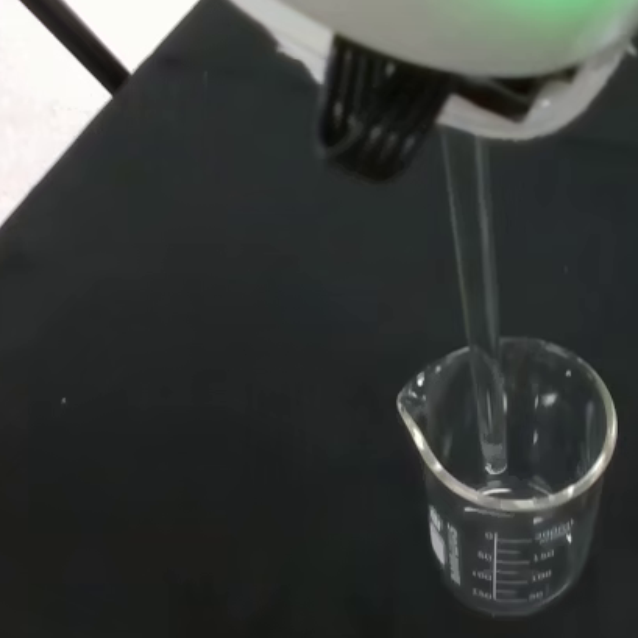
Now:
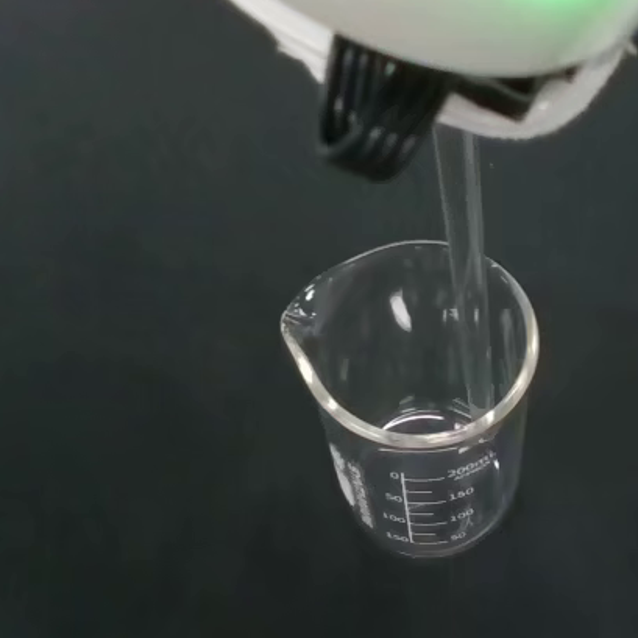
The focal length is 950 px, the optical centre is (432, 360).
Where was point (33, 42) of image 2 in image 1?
[166, 150]
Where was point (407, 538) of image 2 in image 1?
[491, 596]
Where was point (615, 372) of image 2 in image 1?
out of view
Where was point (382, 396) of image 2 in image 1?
[476, 467]
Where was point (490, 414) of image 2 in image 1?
[570, 489]
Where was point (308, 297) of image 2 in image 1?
[419, 382]
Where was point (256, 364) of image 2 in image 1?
[356, 437]
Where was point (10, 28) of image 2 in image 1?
[145, 137]
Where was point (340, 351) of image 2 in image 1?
[446, 426]
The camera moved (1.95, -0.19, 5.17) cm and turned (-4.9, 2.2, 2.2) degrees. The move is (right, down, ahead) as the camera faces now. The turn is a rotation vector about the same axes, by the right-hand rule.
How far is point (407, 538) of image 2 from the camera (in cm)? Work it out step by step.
Match in image 1: (491, 596)
Lens distortion: small
With the camera's turn undone = (491, 596) rotated by (4.9, -2.2, -2.2) degrees = (461, 509)
Shift in x = 461 − 407 = 54 px
Pixels from centre = 461 − 432 = 29 px
Depth = (focal length × move right − pixels from centre × move ahead) ÷ shift = (950 × 1.95 − 29 × 5.17) ÷ 54 = (1852.5 − 149.93) ÷ 54 = 1702.57 ÷ 54 = 31.5 cm
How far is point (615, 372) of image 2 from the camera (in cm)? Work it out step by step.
Match in image 1: out of view, so can't triangulate
Estimated depth ≈ 37.0 cm
